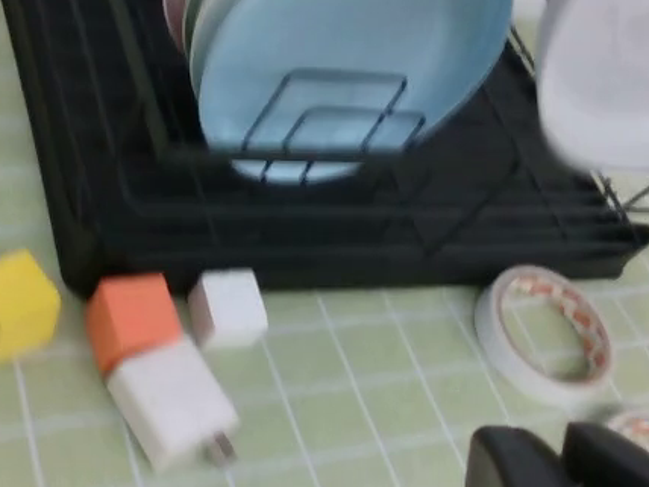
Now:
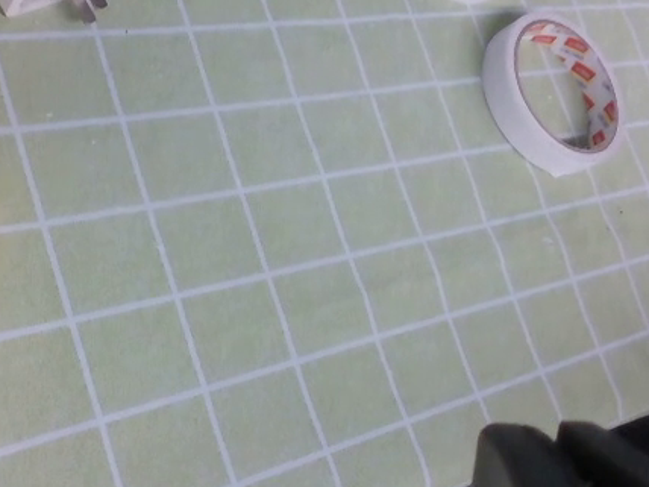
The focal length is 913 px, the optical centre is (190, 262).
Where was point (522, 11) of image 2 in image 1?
[619, 406]
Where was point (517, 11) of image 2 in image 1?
[614, 406]
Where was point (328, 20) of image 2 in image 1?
[432, 437]
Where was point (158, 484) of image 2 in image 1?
out of view
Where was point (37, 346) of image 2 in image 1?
out of view
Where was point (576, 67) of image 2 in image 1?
out of view
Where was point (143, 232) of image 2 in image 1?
out of view
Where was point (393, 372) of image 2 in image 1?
out of view
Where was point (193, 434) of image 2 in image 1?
out of view
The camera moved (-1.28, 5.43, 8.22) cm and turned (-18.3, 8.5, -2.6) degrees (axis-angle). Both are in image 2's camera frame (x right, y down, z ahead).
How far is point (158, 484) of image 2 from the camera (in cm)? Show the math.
In image 1: out of view, so can't triangulate
Depth by eye ≈ 34.8 cm
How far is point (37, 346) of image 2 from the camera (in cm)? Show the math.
In image 1: out of view, so can't triangulate
Depth by eye ≈ 34.1 cm
